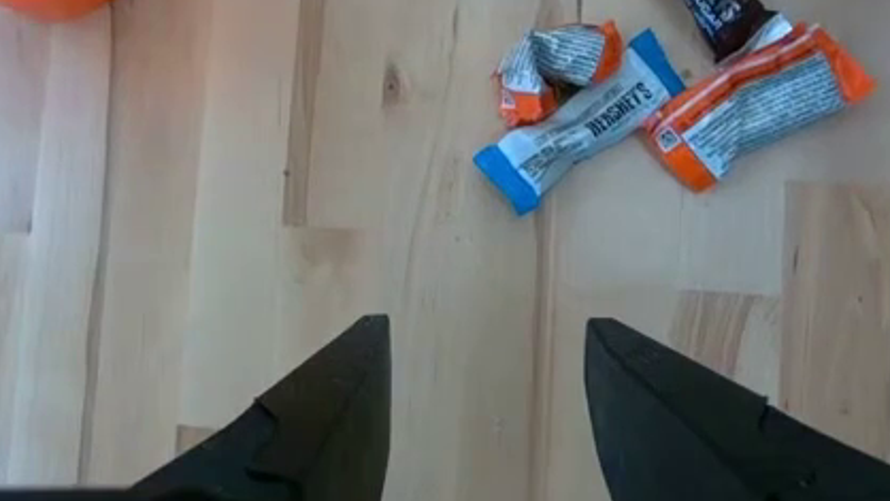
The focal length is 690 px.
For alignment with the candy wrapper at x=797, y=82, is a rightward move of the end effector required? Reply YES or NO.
YES.
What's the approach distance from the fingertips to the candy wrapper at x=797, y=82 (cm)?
18.3 cm.
